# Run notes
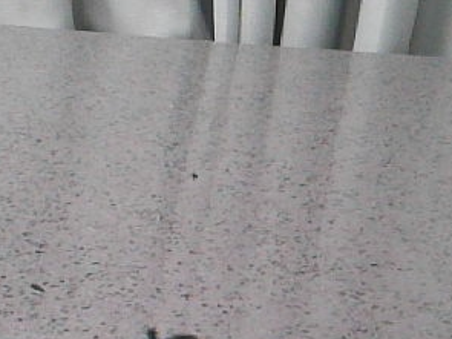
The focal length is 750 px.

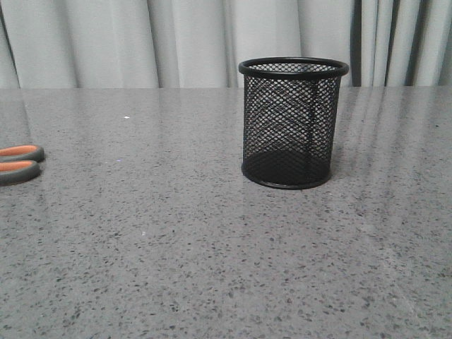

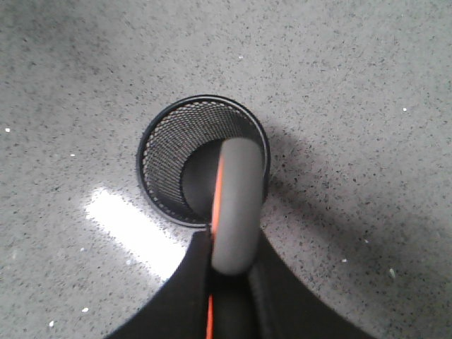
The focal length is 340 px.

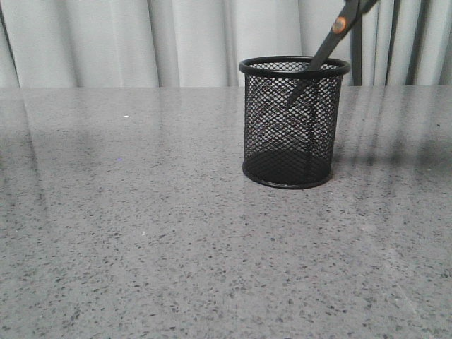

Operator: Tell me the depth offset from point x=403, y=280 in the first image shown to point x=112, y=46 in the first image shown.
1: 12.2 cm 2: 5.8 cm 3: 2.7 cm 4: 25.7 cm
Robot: 4: 25.7 cm
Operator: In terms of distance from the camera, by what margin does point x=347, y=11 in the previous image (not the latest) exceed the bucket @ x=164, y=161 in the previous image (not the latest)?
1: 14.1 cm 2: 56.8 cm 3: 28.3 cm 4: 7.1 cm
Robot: 4: 7.1 cm
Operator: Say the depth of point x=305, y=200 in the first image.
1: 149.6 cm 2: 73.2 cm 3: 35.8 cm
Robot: 3: 35.8 cm
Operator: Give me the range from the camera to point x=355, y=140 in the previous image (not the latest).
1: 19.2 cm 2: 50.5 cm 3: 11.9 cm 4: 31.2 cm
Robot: 4: 31.2 cm
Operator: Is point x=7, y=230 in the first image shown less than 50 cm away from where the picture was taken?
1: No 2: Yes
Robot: 2: Yes
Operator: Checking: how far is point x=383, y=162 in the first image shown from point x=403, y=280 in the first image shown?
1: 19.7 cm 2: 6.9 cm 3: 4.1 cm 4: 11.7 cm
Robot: 4: 11.7 cm
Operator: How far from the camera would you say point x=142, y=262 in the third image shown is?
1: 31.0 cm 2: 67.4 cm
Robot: 1: 31.0 cm
